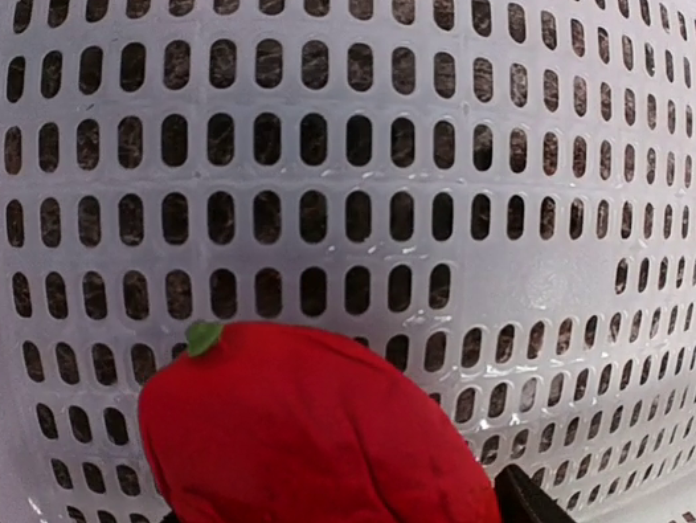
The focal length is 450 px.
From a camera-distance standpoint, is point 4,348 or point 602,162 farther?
point 602,162

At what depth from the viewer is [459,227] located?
10.1 centimetres

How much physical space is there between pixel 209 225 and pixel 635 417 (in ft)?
0.478

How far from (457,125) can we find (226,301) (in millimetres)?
64

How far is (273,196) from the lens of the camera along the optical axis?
92mm

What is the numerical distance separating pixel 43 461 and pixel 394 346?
0.321ft

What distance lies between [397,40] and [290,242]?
5.0cm

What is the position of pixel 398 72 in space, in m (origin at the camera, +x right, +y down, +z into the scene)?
(0.011, -0.041, 0.092)

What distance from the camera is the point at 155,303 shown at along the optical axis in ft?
0.299

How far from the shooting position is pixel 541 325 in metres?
0.111

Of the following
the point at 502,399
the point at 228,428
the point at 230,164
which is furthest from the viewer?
the point at 502,399

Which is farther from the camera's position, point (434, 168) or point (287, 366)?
point (434, 168)

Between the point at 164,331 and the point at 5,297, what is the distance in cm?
4.0

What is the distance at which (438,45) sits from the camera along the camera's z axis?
0.303 ft

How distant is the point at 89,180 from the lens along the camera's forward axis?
0.083m

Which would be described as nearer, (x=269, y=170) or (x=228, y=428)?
(x=228, y=428)

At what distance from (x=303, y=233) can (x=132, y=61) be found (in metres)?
0.052

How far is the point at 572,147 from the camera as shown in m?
0.103

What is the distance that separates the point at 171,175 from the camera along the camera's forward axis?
0.285 ft

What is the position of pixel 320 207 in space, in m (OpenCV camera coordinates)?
(-0.006, -0.011, 0.094)

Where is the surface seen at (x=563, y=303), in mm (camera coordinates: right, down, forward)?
(57, 11, 111)

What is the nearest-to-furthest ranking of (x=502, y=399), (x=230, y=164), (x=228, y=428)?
(x=228, y=428), (x=230, y=164), (x=502, y=399)

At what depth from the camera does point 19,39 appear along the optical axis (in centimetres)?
7.3
